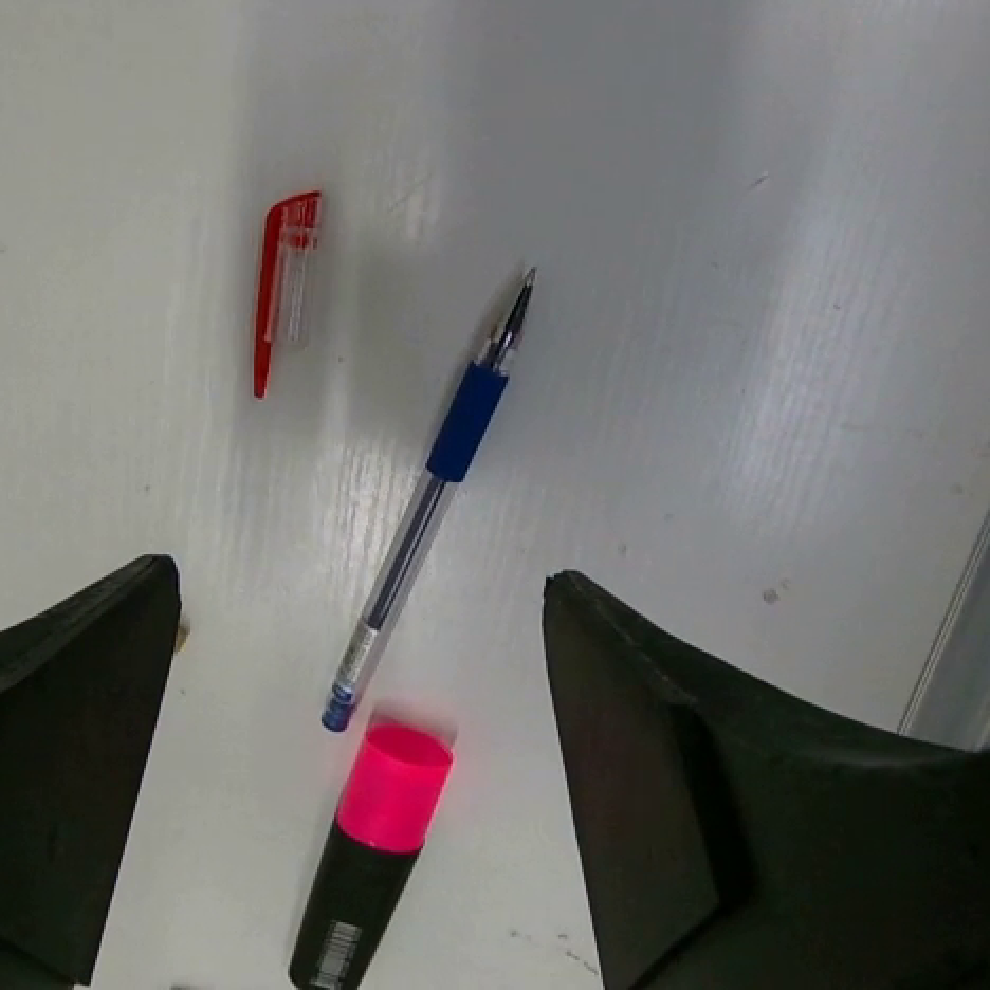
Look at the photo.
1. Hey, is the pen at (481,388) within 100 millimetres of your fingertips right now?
Yes.
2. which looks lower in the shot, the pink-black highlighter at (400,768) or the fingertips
The pink-black highlighter at (400,768).
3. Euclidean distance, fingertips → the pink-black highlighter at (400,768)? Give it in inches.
4
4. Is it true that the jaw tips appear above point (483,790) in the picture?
Yes.
